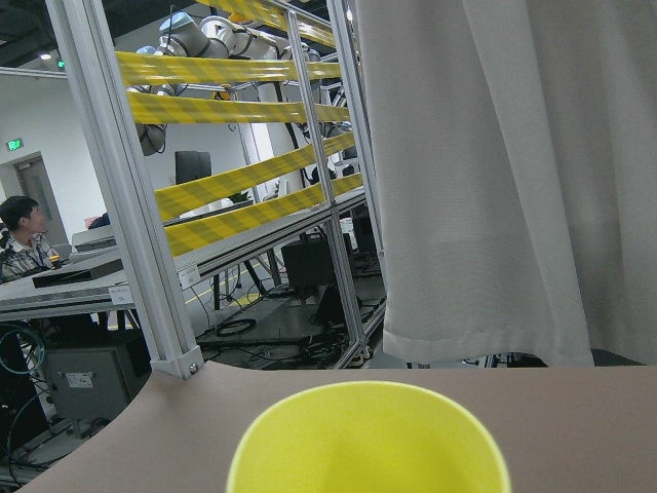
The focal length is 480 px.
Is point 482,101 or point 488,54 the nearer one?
point 488,54

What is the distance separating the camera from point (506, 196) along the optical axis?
880 mm

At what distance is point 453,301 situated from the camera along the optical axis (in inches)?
37.19

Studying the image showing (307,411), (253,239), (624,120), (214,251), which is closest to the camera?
(307,411)

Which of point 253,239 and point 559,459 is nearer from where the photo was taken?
point 559,459

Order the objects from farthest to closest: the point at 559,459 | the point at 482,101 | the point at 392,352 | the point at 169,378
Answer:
the point at 392,352
the point at 482,101
the point at 169,378
the point at 559,459

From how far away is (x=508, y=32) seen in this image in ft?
2.428

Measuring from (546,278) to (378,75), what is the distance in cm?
46.5

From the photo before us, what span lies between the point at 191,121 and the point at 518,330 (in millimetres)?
1159

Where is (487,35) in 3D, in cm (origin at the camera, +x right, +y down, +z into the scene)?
(24.8, -33.3, 74.4)

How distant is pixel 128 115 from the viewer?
40.0cm

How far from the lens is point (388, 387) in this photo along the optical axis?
17.4cm

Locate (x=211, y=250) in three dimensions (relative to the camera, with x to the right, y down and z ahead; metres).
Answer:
(-0.379, 0.005, 1.551)

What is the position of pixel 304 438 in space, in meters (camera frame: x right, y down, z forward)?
(-0.009, 0.068, 0.170)

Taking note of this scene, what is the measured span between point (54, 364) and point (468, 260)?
179.6cm

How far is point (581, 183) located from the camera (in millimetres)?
831

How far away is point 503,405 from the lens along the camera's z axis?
0.296 metres

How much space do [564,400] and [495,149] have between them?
0.668 metres

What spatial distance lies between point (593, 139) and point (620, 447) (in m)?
0.700

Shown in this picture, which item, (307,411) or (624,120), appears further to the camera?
(624,120)

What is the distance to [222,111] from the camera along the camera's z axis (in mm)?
1700

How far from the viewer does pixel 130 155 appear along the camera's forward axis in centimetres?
40.3

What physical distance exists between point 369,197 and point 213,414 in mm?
669
